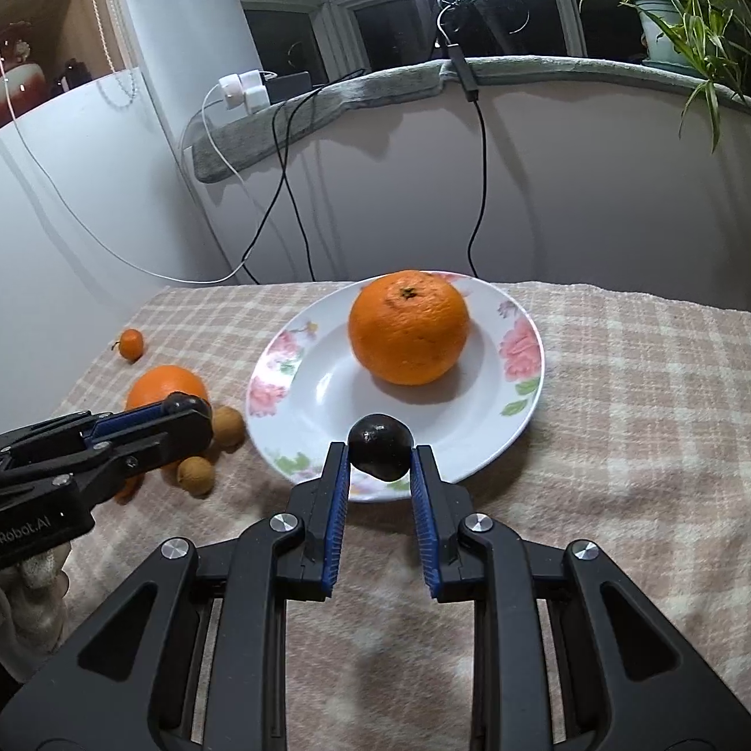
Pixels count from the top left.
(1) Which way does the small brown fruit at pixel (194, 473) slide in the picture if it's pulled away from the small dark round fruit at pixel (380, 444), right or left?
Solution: left
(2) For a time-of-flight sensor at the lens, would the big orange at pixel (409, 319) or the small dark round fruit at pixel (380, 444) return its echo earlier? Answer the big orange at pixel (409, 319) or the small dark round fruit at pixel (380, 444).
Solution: the small dark round fruit
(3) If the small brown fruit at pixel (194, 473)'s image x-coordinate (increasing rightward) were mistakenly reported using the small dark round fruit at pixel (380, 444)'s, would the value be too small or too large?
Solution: too large
